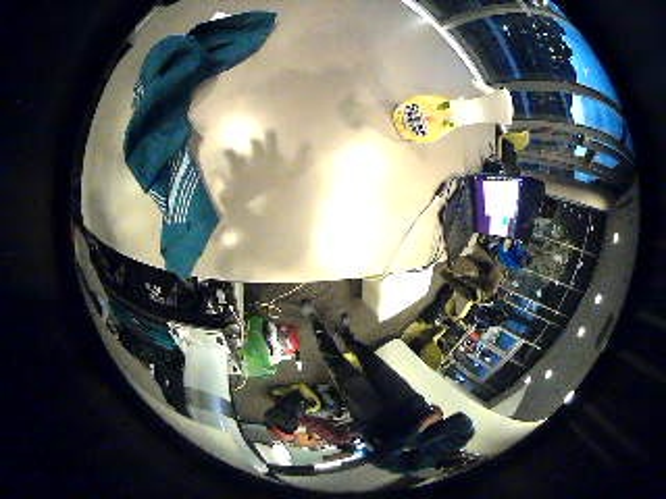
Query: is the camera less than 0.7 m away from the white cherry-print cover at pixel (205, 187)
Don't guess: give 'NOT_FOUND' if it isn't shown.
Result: NOT_FOUND
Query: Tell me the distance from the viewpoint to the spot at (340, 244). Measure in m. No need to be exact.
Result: Close to 0.33 m.
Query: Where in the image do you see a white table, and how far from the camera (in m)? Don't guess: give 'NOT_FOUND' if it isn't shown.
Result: (302, 208), 0.28 m
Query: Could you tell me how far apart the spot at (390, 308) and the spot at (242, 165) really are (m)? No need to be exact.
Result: Somewhere around 1.30 m.
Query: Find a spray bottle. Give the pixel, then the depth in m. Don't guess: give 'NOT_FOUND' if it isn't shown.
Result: (446, 113), 0.22 m
